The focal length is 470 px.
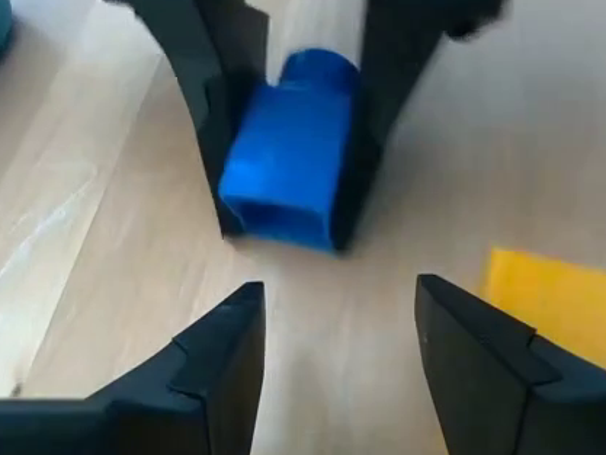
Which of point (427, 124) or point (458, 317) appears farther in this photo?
point (427, 124)

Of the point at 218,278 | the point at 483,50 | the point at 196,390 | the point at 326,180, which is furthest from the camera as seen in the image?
the point at 483,50

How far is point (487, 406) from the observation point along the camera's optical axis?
2.73 inches

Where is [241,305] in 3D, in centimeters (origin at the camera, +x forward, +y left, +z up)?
(9.0, 1.2, -1.5)

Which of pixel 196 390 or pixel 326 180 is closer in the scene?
pixel 196 390

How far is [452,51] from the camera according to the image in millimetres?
176

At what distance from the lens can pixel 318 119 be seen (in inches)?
5.18

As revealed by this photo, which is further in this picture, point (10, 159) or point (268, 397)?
point (10, 159)

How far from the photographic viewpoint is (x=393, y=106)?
0.126m

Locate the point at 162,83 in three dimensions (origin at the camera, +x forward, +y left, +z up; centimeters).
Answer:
(18.8, 5.7, 5.8)

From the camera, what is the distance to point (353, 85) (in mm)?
135

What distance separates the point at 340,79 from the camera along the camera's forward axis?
134 mm

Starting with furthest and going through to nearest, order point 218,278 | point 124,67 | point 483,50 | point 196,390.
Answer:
point 124,67 > point 483,50 > point 218,278 > point 196,390

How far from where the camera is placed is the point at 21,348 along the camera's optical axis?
0.147 metres

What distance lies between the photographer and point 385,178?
0.515 ft

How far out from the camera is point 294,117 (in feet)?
0.444

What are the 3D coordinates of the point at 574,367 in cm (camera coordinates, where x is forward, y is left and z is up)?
(6.4, -3.6, -1.9)

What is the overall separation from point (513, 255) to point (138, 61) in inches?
6.47

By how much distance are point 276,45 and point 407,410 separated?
5.61 inches

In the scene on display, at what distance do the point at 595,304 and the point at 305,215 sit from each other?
7.7 centimetres

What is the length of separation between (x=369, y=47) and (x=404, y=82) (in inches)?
0.50

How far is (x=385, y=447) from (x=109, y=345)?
87mm
